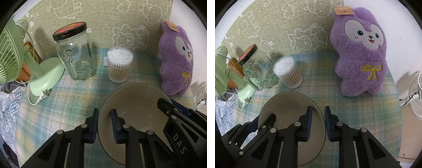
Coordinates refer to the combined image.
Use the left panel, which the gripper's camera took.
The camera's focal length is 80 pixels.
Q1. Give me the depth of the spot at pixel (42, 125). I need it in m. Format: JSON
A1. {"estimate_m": 0.156}

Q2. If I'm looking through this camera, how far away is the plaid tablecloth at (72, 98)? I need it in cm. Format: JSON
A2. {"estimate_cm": 19.2}

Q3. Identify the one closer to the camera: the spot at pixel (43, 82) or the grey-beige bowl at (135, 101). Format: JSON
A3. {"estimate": "grey-beige bowl at (135, 101)"}

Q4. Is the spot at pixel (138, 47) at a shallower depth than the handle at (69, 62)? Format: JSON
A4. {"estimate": false}

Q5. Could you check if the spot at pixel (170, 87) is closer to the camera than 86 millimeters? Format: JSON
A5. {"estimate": false}

